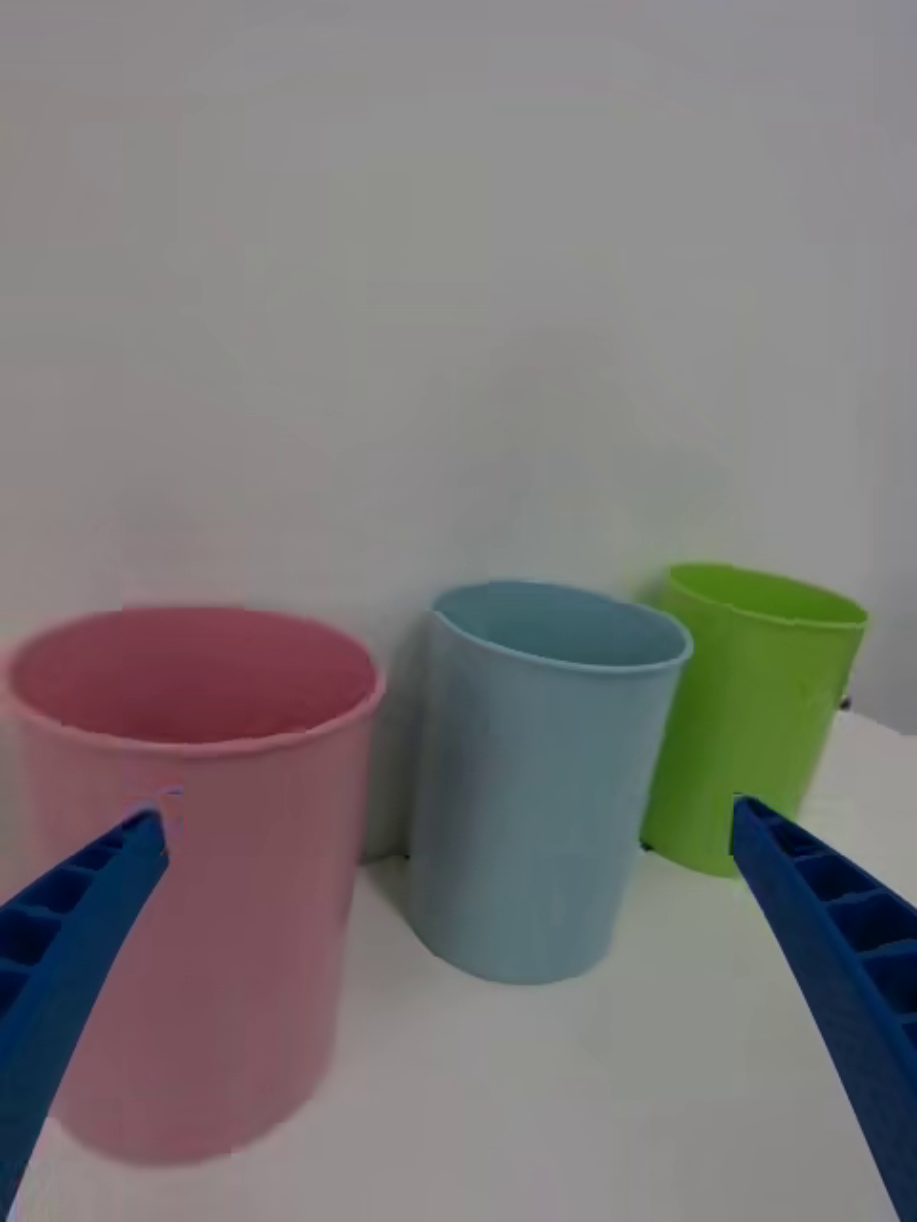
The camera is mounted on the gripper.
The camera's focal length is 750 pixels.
how long is the light blue bin at pixel (537,783) actually, not in the image
Report lengths in cm. A rough figure will do. Answer in a sentence. -> In real life, the light blue bin at pixel (537,783) is about 27 centimeters long.
Set the gripper width for the light blue bin at pixel (537,783): how wide is it? Report lengths in cm. A rough figure will do. Answer in a sentence. -> Measured across, the light blue bin at pixel (537,783) comes to 15 centimeters.
What distance is the light blue bin at pixel (537,783) from the camera at? Report lengths in cm. A rough figure will do. Answer in a sentence. -> The light blue bin at pixel (537,783) has a depth from the camera of 43 centimeters.
So how far away from us is the pink bin at pixel (190,898) in this picture? Report lengths in cm. A rough figure will do. Answer in a sentence. -> Looking through the camera, the pink bin at pixel (190,898) is about 30 centimeters away.
Could you tell me how far apart the pink bin at pixel (190,898) and the light blue bin at pixel (537,783) really are? Report lengths in cm. A rough figure will do. Reply in plain English. -> Straight-line distance, the pink bin at pixel (190,898) to the light blue bin at pixel (537,783): 20 centimeters.
